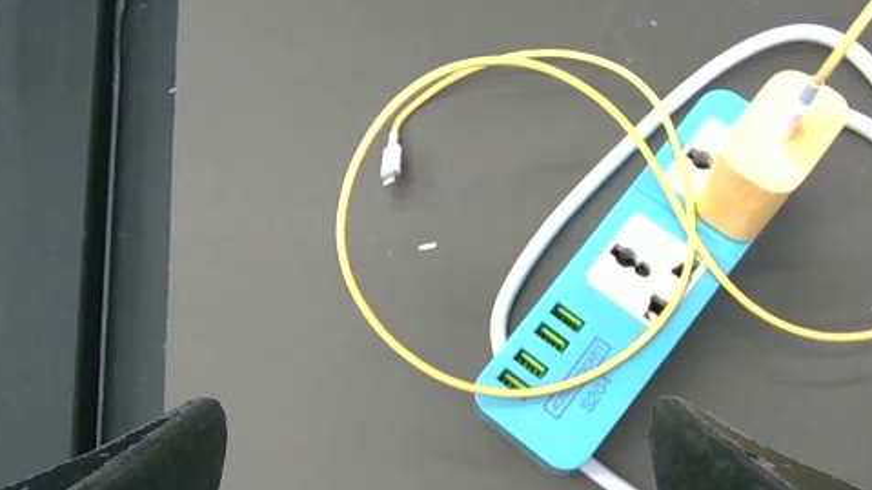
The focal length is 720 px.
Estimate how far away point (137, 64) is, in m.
0.358
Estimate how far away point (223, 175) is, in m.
0.327
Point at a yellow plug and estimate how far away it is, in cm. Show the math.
Pixel: (778, 141)
Opposite edges: (732, 129), (804, 179)
Apparent size = √((804 - 732)² + (179 - 129)²) = 88 px
Actual size ≈ 2.7 cm
Depth = focal length · actual size / apparent size = 720 · 2.7 / 88 = 22.1 cm
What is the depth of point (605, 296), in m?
0.262
